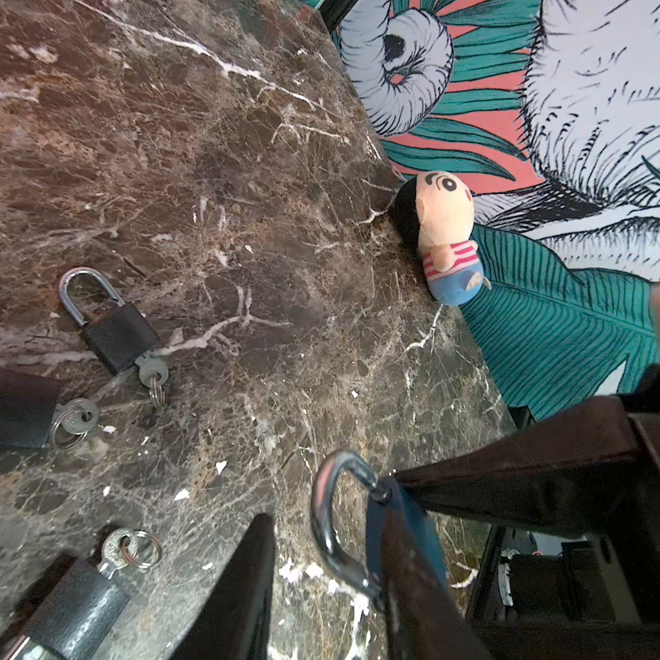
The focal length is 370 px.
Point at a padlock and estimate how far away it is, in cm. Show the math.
Position in the image: (122, 335)
Endpoints: (82, 333), (122, 299)
Apparent span = √((122 - 82)² + (333 - 299)²) = 52 px
Physical span ≈ 2.9 cm
Distance from the camera = focal length · physical span / apparent span = 370 · 2.9 / 52 = 20.6 cm
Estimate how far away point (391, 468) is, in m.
0.354
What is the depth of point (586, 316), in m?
0.562
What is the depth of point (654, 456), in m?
0.101
